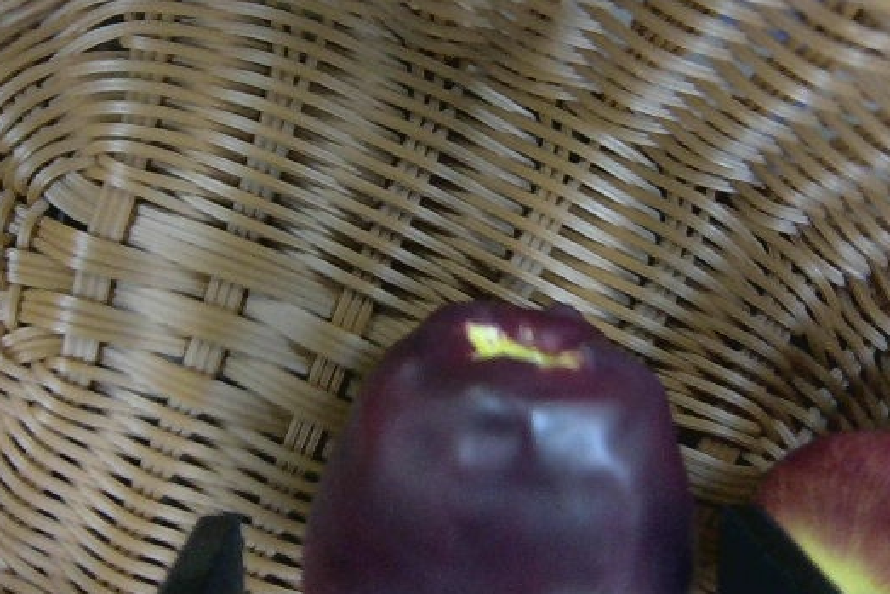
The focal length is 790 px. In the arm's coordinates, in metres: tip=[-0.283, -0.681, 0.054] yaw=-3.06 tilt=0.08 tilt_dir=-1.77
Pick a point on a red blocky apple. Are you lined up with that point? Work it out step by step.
Red blocky apple: pixel (865, 499)
Going straight down, the gripper lands at: (475, 528)
Offset right in the image ~ 0.079 m
Offset up in the image ~ 0.005 m
Image right, in the arm's axes = (cos(yaw), sin(yaw)) = (cos(-3.06), sin(-3.06)) = (-0.997, -0.082)
Image up, in the arm's axes = (-sin(yaw), cos(yaw)) = (0.082, -0.997)
Move = offset right * image right + offset up * image up = 0.079 * (-0.997, -0.082) + 0.005 * (0.082, -0.997) = (-0.078, -0.011) m
New position = tip + move = (-0.283, -0.681) + (-0.078, -0.011) = (-0.361, -0.692) m
Distance to move = sqrt((-0.078)**2 + (-0.011)**2) = 0.079 m
Lined up (within 0.02 m)? 0.079 >= 0.02, so no
